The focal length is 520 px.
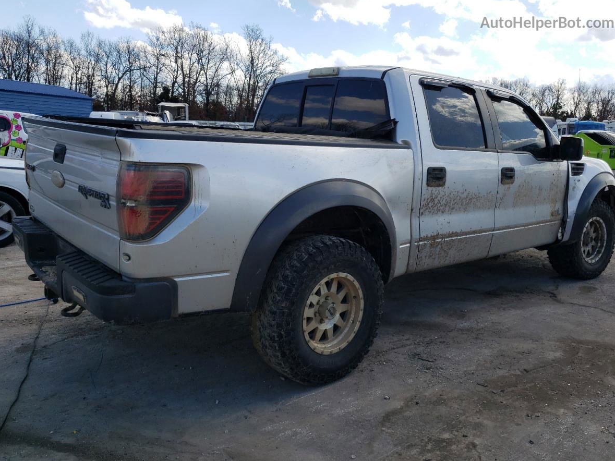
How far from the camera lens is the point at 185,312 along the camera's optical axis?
266 centimetres

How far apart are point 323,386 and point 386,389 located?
0.38 meters

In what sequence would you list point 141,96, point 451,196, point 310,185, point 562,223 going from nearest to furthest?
point 310,185, point 451,196, point 562,223, point 141,96

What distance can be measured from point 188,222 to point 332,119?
1982 mm

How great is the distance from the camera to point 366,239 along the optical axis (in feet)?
11.9

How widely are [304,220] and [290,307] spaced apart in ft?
1.77

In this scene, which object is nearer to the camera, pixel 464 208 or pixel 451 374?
pixel 451 374

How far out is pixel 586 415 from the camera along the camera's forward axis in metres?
2.92

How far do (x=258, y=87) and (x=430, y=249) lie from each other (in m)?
62.2

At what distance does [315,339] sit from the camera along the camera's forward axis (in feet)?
10.4

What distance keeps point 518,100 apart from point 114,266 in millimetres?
3816

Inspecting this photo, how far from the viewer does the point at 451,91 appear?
4082 millimetres

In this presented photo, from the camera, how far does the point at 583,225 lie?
208 inches

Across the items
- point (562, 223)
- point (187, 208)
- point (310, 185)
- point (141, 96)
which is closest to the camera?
point (187, 208)

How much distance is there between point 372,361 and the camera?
3.60 meters

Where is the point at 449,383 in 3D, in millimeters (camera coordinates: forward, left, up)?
(3292, -897, -964)

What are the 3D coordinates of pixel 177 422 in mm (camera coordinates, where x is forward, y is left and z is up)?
(2831, 702, -1033)

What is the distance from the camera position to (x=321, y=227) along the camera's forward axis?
11.3ft

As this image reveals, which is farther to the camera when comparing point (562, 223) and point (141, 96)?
point (141, 96)

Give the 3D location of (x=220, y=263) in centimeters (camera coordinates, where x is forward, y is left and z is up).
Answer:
(270, 45, -17)

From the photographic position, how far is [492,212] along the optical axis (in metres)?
4.29

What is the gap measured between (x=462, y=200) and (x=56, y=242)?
2855mm

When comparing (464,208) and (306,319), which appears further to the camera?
(464,208)
